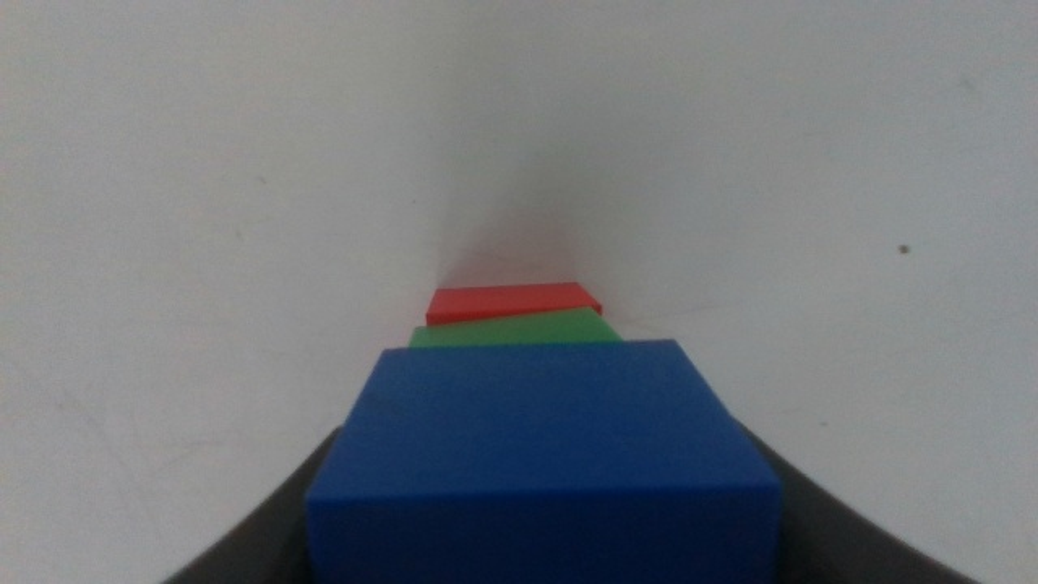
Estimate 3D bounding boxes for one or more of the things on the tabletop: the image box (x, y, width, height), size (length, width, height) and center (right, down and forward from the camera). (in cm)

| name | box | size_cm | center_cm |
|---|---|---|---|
| red block | [427, 282, 175, 44] | [5.8, 1.0, 1.6] | [-0.2, 0.3, 25.0] |

